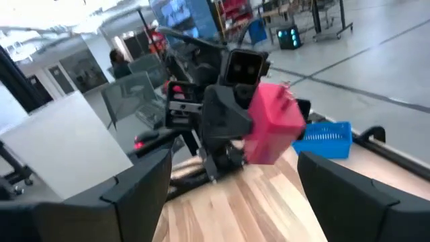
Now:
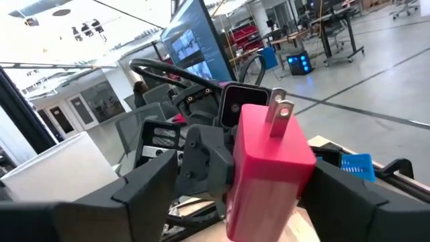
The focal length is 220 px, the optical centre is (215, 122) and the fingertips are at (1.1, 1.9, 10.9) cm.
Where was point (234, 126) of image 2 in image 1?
[238, 84]
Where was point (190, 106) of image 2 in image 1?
[197, 59]
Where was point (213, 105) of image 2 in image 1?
[216, 61]
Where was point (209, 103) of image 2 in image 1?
[213, 59]
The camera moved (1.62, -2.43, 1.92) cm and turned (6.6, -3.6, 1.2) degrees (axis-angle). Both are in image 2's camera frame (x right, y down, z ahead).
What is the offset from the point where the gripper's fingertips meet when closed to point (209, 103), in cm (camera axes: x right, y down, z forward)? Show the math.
Same point in image 1: (213, 59)
Lens distortion: small, but the shift is too small to rely on once the turn is undone
Depth by eye ≈ 28.5 cm
Right of the camera = (x − centre x) × depth ÷ focal length = (209 − 215) × 28.5 ÷ 220 = -0.8 cm
Down from the camera = (y − centre y) × depth ÷ focal length = (103 − 122) × 28.5 ÷ 220 = -2.5 cm
From the fingertips = (right, down, depth) − fingertips = (-0.8, -2.5, 28.5) − (1.1, 1.9, 10.9) = (-1.9, -4.4, 17.6) cm
Is that point where the fingertips would close? no
